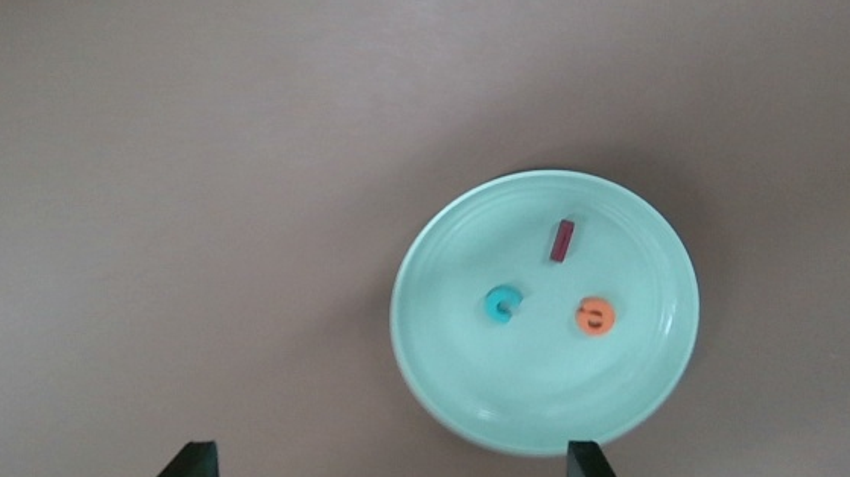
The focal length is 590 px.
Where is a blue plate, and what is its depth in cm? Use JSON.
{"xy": [523, 383], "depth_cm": 41.1}
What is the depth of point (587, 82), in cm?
36.6
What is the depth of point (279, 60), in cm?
37.1
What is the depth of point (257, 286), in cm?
40.9
